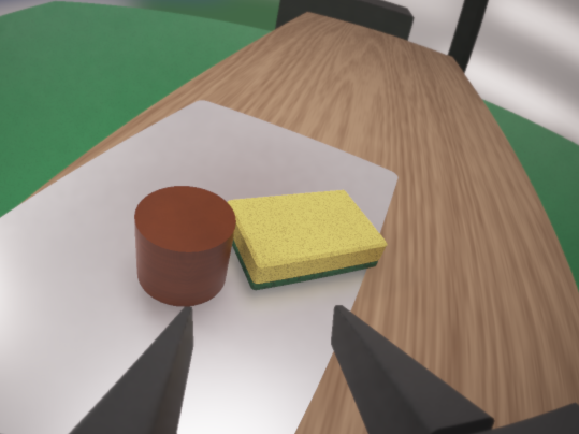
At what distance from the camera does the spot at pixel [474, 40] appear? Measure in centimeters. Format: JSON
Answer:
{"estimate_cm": 206.8}
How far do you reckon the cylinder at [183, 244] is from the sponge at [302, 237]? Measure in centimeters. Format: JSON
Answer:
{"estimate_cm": 9.2}
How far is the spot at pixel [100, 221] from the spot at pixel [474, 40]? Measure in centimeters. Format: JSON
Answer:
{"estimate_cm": 245.6}
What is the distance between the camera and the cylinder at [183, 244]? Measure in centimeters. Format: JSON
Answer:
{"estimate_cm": 20.8}
